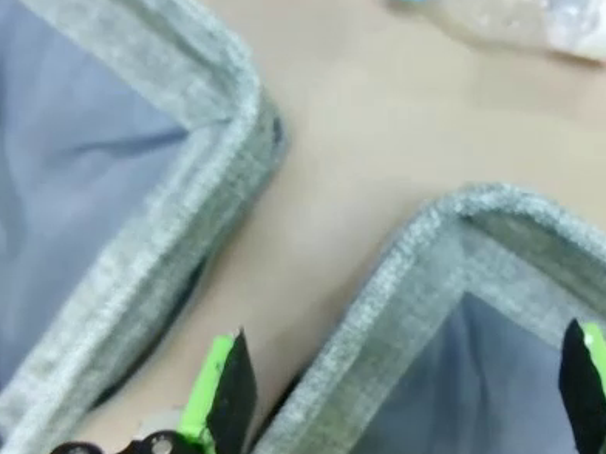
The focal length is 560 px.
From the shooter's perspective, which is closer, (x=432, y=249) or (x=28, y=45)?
(x=432, y=249)

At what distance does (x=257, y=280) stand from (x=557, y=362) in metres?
0.141

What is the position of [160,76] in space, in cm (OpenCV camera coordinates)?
(-6.5, -6.7, 24.5)

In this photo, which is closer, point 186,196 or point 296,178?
point 186,196

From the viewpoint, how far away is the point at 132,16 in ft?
0.797

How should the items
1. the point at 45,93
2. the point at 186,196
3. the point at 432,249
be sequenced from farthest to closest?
the point at 45,93
the point at 432,249
the point at 186,196

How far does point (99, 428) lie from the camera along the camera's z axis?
24.6 centimetres

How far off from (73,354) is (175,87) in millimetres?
129

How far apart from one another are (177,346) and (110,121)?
10.6 cm

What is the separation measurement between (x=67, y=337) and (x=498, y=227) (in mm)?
191

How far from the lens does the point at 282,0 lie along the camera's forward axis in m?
0.256

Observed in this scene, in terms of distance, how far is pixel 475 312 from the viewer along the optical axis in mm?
237

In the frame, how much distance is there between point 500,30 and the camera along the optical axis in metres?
0.239

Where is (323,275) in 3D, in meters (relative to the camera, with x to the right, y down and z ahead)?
(0.009, 0.021, 0.248)

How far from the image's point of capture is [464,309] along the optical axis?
0.237 metres

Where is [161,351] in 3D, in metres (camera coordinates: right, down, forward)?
(-0.064, 0.056, 0.248)

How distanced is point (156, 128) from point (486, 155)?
15.0 cm

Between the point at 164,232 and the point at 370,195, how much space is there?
0.110 metres

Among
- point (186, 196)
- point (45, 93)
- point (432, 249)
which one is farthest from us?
point (45, 93)

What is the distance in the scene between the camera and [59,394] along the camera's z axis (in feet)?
0.542

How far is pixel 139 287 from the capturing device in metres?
0.171

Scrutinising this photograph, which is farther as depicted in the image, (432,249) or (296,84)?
(296,84)

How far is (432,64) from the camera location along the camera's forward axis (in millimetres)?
253
